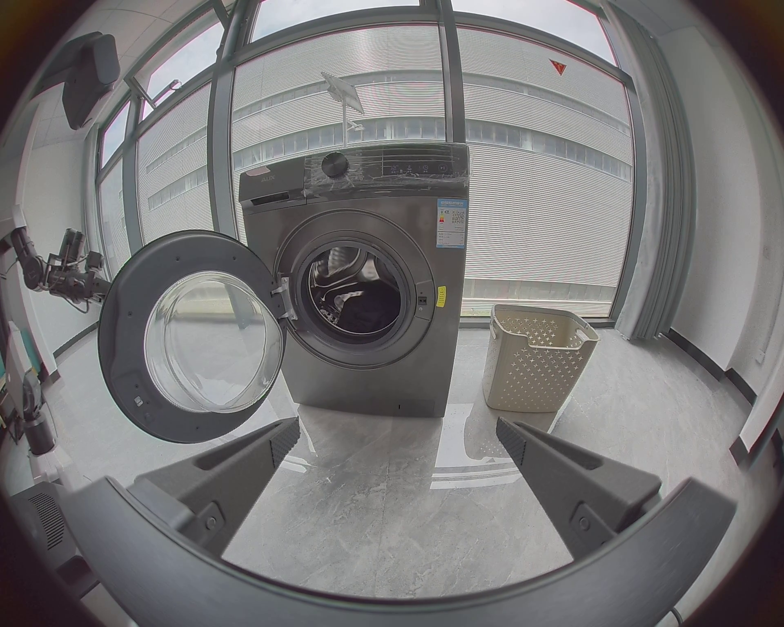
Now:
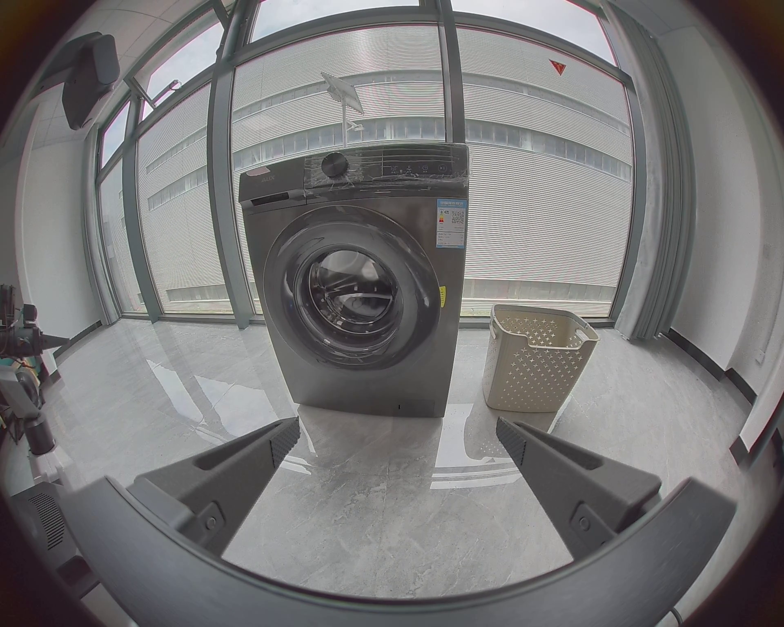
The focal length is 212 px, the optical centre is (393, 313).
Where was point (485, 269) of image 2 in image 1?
[486, 269]
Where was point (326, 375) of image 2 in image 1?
[326, 375]
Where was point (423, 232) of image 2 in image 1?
[423, 232]
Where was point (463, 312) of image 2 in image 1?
[463, 312]
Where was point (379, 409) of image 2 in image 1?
[378, 409]
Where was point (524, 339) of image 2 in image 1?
[524, 339]
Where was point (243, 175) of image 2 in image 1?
[242, 175]
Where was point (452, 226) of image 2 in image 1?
[452, 226]
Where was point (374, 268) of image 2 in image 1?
[375, 267]
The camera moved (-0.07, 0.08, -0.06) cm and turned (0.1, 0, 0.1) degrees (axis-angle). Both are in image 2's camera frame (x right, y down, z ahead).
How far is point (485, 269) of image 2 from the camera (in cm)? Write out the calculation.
In image 1: (486, 269)
Lens distortion: small
Without the rotation = (486, 269) rotated by (-0.1, 0, -0.1) degrees = (486, 269)
Shift in x = 486 − 485 = 1 px, too small to triangulate
Estimated depth ≈ 121.7 cm
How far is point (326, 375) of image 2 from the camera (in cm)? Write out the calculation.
In image 1: (326, 375)
Lens distortion: small
Without the rotation = (326, 375) rotated by (-0.1, 0, -0.1) degrees = (326, 376)
Shift in y = 376 − 375 = 1 px, too small to triangulate
Estimated depth ≈ 67.2 cm
